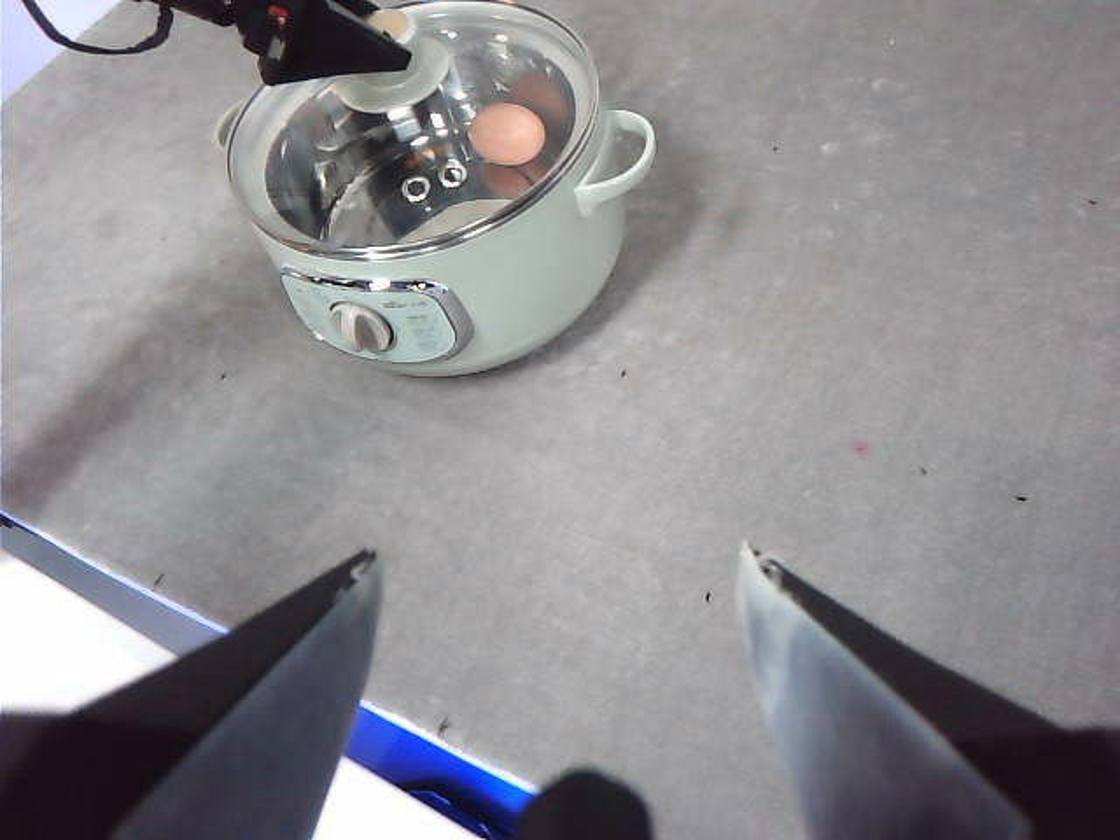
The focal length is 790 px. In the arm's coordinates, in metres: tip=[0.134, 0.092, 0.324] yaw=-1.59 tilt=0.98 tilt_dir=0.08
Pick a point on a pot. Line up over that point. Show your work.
Pot: at (473, 280)
Spot straight below the gripper: (655, 824)
Error right in the picture ≈ -0.086 m
Error up in the picture ≈ 0.268 m
Picture right, in the arm's axes = (cos(yaw), sin(yaw)) = (cos(-1.59), sin(-1.59)) = (-0.019, -1.000)
Picture up, in the arm's axes = (-sin(yaw), cos(yaw)) = (1.000, -0.019)
Move = error right × picture right + error up × picture up = -0.086 × (-0.019, -1.000) + 0.268 × (1.000, -0.019) = (0.270, 0.081) m
Target = tip + move = (0.134, 0.092) + (0.270, 0.081) = (0.404, 0.173) m
Length of the move = √(0.270² + 0.081²) = 0.282 m
Lined up to begin with (within 0.02 m)? 0.282 ≥ 0.02, so no
